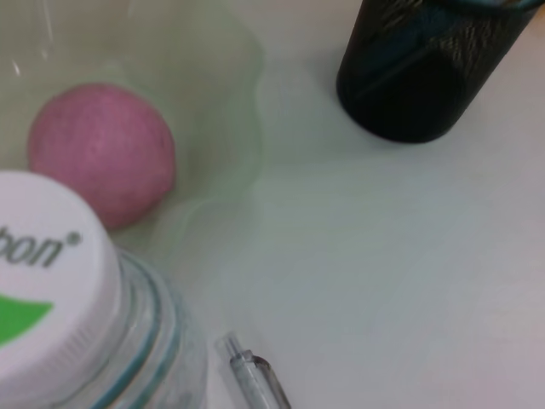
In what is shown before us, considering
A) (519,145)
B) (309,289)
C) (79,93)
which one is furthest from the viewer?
(519,145)

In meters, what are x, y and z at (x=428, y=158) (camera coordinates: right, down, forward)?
(0.094, -0.028, 0.301)

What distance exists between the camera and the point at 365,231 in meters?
0.28

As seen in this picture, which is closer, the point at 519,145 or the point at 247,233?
the point at 247,233

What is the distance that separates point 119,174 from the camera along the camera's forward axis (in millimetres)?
224

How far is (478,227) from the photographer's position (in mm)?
283

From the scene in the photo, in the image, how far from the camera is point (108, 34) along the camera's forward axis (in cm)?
30.0

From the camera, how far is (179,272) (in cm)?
25.4

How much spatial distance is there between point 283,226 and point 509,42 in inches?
5.45

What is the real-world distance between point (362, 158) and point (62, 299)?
243 mm

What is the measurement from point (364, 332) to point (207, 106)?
142mm

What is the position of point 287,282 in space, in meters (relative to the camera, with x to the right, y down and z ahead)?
(0.010, 0.038, 0.257)

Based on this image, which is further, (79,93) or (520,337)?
(520,337)

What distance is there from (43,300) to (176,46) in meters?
0.24

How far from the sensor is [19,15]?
0.29 meters

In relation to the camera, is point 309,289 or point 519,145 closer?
point 309,289

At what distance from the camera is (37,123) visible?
0.23 metres

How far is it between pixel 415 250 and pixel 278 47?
0.15 metres

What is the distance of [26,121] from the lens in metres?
0.28

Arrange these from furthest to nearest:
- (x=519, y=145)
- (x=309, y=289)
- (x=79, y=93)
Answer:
(x=519, y=145) > (x=309, y=289) > (x=79, y=93)

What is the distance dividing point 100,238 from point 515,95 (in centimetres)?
32.1

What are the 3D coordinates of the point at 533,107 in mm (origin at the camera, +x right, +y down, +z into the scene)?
(166, -62, 327)

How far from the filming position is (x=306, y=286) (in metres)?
0.26
